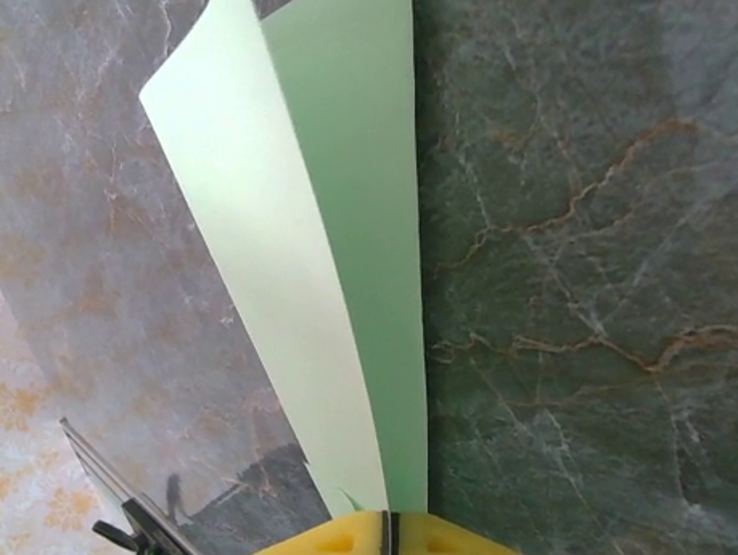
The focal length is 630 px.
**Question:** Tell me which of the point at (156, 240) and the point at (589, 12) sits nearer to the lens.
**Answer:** The point at (589, 12)

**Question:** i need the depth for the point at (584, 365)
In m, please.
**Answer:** 0.094 m

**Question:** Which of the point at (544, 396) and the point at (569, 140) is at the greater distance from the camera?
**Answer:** The point at (544, 396)

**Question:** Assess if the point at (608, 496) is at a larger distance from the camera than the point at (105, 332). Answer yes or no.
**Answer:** No

